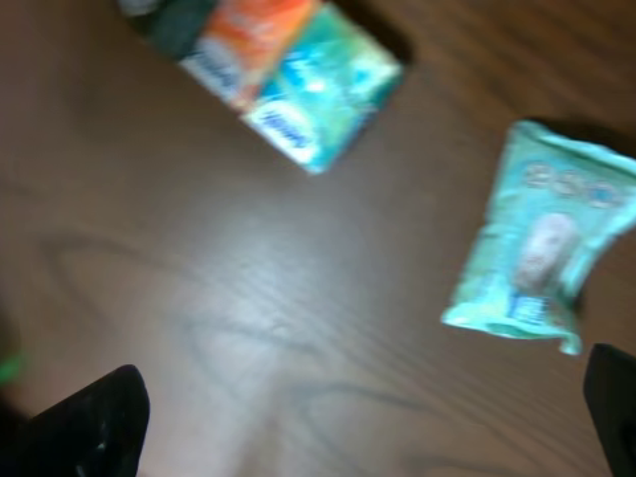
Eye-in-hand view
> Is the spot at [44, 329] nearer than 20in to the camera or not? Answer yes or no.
yes
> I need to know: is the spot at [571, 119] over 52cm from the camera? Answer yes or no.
no
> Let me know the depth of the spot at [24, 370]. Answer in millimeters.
Close to 355mm.
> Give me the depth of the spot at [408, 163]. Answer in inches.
The camera is 9.8in from the spot at [408, 163].
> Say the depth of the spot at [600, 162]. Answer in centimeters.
About 20.5cm.
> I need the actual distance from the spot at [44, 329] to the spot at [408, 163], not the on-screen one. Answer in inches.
11.7in
